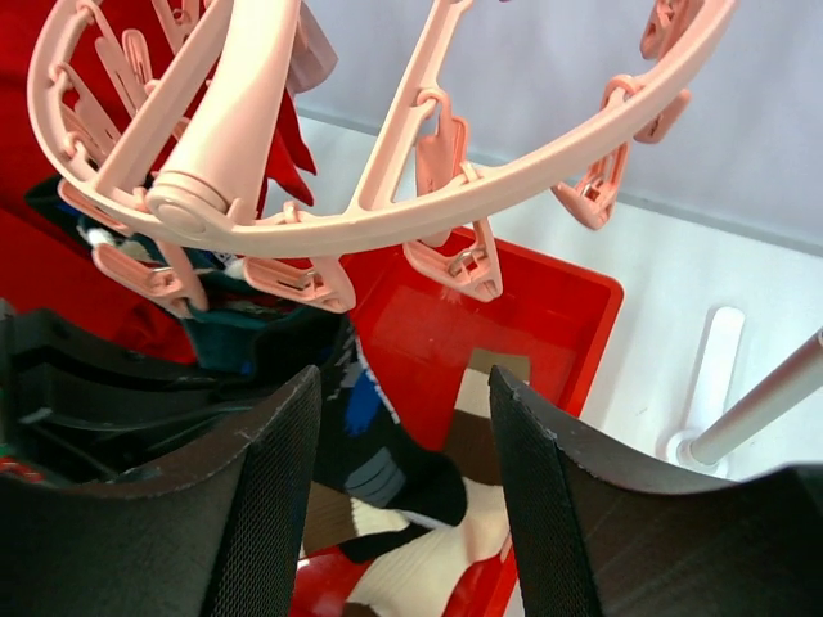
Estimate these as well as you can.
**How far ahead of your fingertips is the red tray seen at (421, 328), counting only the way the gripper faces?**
28.4 cm.

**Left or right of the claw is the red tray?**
Right.

